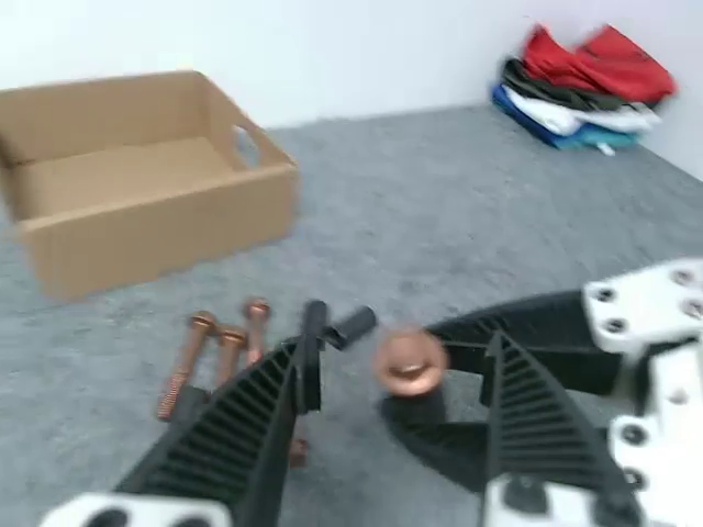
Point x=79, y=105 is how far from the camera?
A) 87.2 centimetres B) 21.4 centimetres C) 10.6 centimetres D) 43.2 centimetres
D)

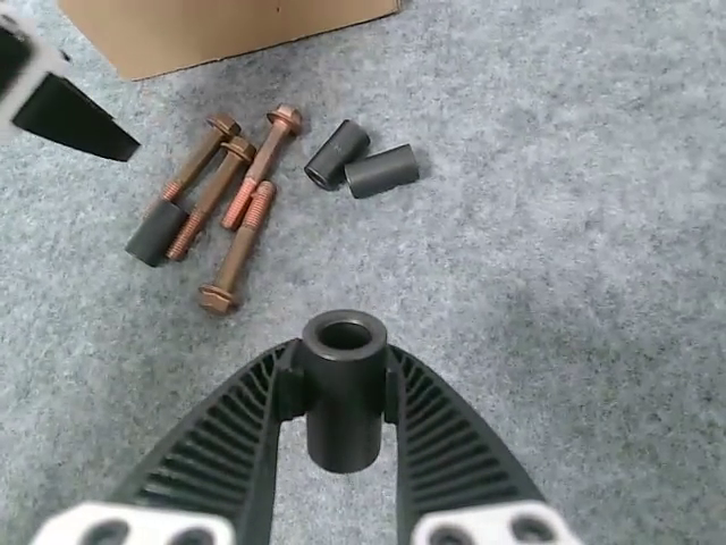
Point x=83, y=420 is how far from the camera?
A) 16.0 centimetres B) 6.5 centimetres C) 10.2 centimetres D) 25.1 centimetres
D)

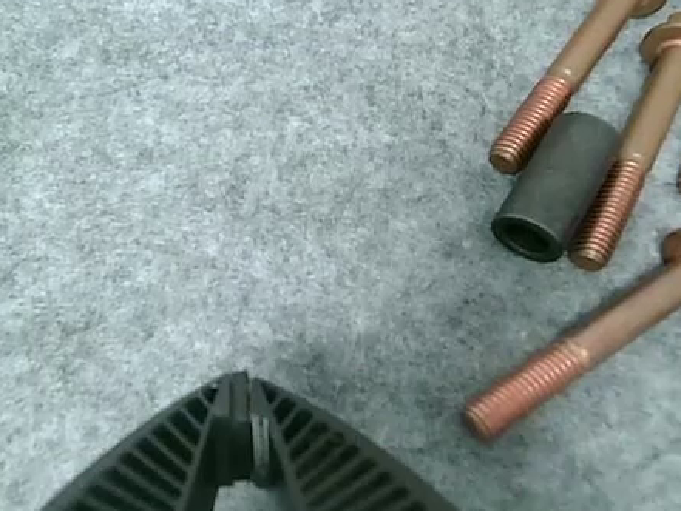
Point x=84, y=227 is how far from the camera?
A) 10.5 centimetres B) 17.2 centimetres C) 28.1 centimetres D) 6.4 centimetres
B)

